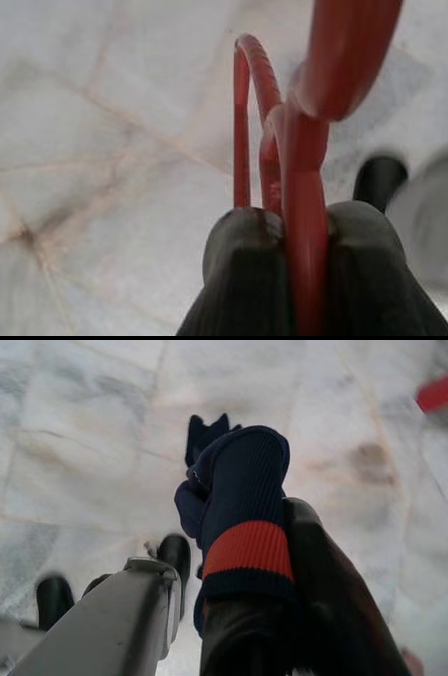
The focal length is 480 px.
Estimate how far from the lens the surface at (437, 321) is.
2.4 inches
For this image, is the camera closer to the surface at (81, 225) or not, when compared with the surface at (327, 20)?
no
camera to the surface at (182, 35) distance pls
25.5 inches
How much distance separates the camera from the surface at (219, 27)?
25.1 inches
